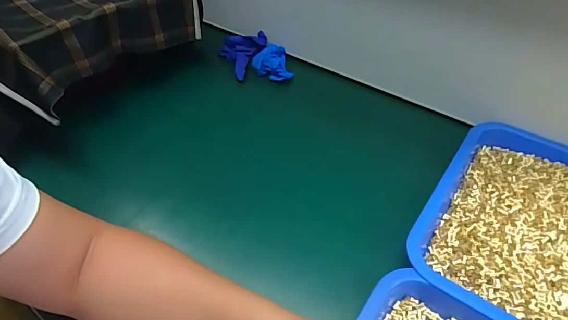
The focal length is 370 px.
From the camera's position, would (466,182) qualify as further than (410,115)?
No

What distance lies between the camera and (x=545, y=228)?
43.1cm

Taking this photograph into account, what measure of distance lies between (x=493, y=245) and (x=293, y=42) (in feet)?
1.579

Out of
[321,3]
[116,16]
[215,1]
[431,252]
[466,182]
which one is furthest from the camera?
[215,1]

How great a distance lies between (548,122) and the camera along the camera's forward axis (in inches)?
26.71

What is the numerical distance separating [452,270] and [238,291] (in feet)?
0.799

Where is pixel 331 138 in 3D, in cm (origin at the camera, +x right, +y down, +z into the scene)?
(8.1, -3.7, 64.3)

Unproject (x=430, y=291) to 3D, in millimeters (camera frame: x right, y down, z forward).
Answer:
(150, 134, 383)

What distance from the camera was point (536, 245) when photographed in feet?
1.372

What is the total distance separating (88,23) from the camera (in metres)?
0.513

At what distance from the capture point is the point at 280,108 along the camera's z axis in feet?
2.185

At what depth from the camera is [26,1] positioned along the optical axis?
58.8cm

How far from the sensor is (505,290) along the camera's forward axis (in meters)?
0.385

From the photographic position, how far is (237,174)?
627 mm

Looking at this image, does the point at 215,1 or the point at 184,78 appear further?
the point at 215,1

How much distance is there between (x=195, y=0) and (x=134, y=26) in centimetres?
11.8

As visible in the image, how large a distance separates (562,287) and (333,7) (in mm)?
484

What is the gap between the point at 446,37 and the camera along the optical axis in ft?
1.913

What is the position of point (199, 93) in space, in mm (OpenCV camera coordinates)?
(-146, -116, 648)

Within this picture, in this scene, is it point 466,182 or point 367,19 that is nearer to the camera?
point 466,182

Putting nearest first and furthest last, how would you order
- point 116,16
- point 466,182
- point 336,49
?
point 466,182 < point 116,16 < point 336,49

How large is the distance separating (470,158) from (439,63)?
0.199 m

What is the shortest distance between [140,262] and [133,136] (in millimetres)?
296
